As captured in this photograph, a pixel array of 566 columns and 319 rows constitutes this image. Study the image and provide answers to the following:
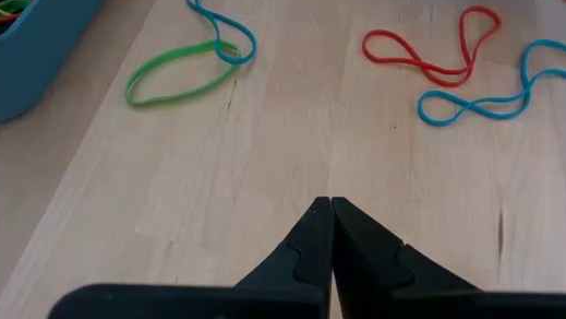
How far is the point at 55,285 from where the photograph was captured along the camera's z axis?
0.542 ft

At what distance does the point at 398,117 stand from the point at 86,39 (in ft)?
0.68

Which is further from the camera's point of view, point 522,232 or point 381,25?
point 381,25

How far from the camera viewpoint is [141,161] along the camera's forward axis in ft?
0.64

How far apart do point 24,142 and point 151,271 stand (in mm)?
105

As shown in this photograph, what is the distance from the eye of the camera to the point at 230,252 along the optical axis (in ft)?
0.58

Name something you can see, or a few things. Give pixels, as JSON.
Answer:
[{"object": "green band", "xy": [179, 72]}]

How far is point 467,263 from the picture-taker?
0.593 ft

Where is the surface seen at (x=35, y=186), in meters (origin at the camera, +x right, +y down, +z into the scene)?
(-0.130, 0.014, 0.185)

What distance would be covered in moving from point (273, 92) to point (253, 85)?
0.043 ft

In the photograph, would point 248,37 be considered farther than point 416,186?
Yes

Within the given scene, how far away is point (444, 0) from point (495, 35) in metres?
0.05

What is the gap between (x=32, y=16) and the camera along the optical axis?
173mm

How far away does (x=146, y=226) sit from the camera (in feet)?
0.59

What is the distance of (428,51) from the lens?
24.4 cm

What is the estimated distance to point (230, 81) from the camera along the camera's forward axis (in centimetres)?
22.2

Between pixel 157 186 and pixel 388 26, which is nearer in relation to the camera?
pixel 157 186

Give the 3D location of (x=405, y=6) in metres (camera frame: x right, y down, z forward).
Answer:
(0.093, -0.116, 0.264)
